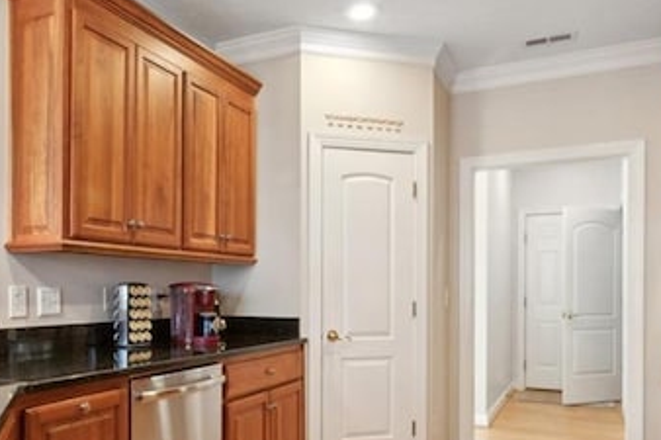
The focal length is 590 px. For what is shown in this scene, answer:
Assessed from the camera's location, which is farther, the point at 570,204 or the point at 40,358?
the point at 570,204

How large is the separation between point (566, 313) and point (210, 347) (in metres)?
4.82

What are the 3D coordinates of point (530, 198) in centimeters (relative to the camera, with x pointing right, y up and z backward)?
(222, 20, -718)

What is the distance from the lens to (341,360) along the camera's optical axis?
3452 mm

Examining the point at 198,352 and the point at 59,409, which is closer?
the point at 59,409

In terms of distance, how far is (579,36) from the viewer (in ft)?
12.9

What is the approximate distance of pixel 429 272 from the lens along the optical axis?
3.79 meters

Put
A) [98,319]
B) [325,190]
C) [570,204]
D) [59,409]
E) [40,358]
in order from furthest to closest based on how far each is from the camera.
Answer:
1. [570,204]
2. [325,190]
3. [98,319]
4. [40,358]
5. [59,409]

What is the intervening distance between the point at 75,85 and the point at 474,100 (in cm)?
292

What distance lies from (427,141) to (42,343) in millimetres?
2551

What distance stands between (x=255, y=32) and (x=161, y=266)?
150 cm

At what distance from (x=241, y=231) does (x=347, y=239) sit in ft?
2.09

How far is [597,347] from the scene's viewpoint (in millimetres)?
6407

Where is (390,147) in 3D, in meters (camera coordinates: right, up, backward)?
(0.33, 0.42, -3.73)

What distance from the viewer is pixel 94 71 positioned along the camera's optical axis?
2.35 metres

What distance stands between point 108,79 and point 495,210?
4448mm

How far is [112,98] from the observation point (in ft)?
7.99

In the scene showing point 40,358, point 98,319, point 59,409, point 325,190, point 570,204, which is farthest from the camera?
point 570,204

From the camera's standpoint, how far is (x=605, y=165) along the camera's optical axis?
275 inches

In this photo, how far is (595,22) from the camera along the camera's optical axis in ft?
12.3

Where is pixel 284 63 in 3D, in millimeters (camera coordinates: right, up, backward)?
(-297, 916, -3642)

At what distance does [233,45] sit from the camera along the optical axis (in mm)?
3714

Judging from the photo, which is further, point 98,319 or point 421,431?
point 421,431
